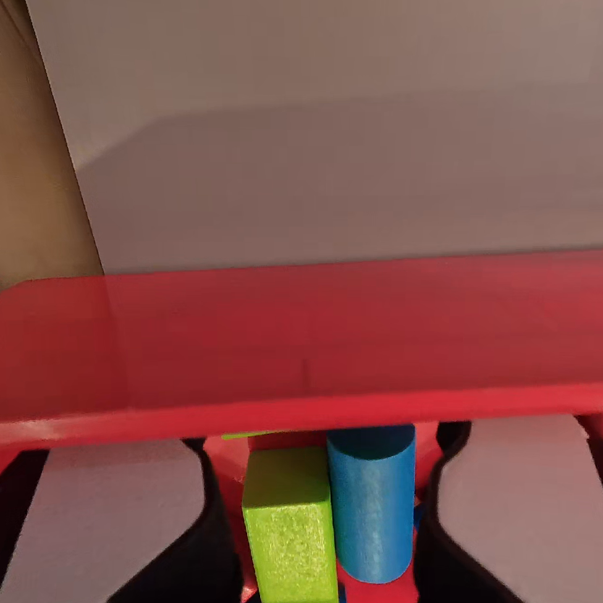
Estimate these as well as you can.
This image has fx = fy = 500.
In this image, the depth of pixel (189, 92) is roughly 144 mm.
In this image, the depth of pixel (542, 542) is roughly 66 mm.
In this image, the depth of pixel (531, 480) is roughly 76 mm.
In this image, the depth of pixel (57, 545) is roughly 66 mm.
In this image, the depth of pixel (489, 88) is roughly 143 mm.
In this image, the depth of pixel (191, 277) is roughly 150 mm.
